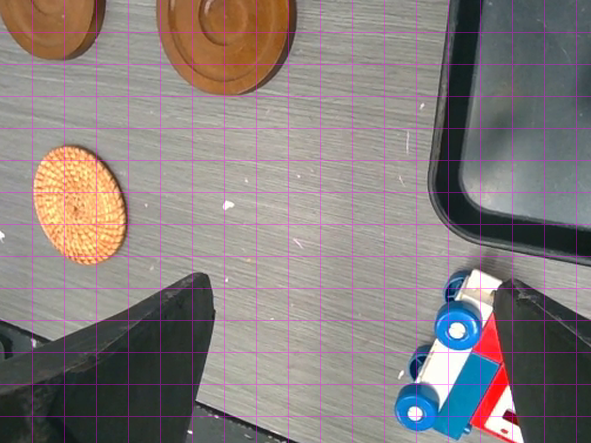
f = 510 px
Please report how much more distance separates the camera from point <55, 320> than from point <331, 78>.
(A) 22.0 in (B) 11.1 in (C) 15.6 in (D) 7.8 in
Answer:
D
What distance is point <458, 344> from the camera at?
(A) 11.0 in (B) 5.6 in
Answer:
A
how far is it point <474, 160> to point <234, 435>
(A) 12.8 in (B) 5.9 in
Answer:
A
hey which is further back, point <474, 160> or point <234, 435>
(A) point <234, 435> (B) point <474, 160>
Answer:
A
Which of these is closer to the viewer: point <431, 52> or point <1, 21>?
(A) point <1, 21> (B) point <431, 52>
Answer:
B
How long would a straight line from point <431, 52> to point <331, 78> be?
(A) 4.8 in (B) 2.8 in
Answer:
B
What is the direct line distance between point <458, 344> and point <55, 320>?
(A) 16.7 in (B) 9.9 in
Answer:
A
